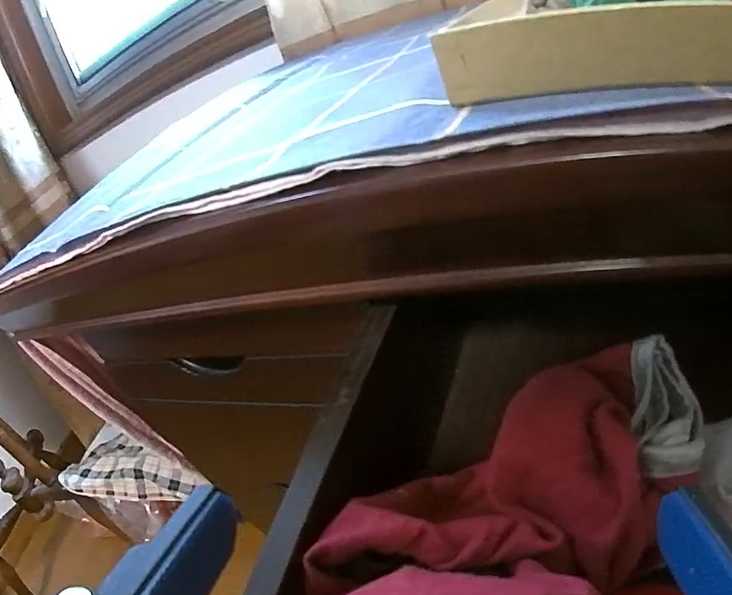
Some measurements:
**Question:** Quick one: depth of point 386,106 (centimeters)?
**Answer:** 22.4 centimeters

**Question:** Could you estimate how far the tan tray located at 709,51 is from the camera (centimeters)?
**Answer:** 13.1 centimeters

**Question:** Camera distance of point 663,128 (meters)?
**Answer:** 0.122 meters

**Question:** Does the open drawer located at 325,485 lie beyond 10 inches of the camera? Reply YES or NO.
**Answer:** NO

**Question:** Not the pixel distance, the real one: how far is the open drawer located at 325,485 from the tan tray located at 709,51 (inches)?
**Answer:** 7.9 inches

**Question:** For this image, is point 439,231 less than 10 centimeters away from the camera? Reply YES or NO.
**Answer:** NO

